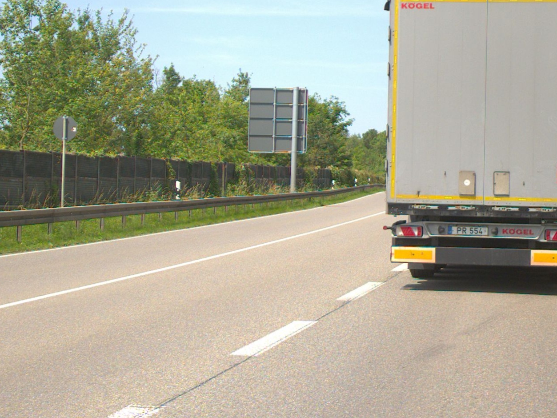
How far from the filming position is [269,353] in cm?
1297

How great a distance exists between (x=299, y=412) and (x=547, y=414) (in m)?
1.63

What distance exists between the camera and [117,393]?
34.7 ft

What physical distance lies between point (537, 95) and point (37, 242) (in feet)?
48.3

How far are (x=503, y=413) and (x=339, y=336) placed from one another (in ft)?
14.7

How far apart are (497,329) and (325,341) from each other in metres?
2.39

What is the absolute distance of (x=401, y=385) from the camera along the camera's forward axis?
37.0 feet

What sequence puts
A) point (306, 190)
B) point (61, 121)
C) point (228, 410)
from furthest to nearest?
point (306, 190) > point (61, 121) > point (228, 410)

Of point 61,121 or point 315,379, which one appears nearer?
point 315,379

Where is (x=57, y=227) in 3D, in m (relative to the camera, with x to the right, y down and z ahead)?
(-4.94, 0.41, 34.04)

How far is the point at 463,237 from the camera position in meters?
19.6

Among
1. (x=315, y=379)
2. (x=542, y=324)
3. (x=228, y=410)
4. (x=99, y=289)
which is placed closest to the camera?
(x=228, y=410)

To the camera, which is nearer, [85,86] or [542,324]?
[542,324]

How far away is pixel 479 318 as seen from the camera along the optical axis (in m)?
16.6

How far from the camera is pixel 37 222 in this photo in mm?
30957

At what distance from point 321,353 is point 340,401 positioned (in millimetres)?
2696

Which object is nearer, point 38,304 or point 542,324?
point 542,324

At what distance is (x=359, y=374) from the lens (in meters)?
11.8

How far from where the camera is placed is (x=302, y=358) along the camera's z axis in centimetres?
1258

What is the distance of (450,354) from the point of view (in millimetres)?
13090

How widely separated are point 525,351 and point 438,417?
13.3 ft

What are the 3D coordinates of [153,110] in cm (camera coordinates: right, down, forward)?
(-477, -376, 5804)

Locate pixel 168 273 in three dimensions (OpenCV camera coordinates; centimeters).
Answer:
(-169, 98, 2344)
